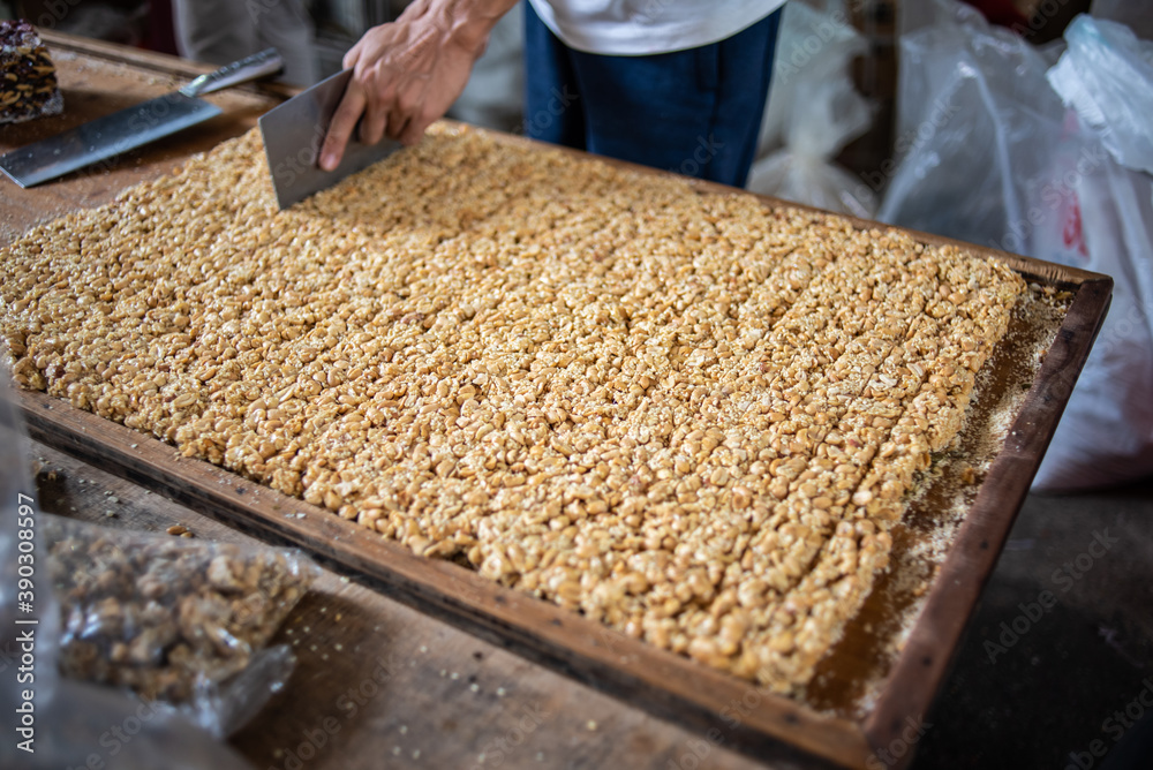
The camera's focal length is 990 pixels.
The z-distance from the camera to the scraper handle is 1137 millimetres.
Out of the metal scraper at pixel 307,142 and the plastic bag at pixel 175,616, the one further from the camera is the metal scraper.
As for the point at 530,483 and the point at 669,221, the farther away is the point at 669,221.
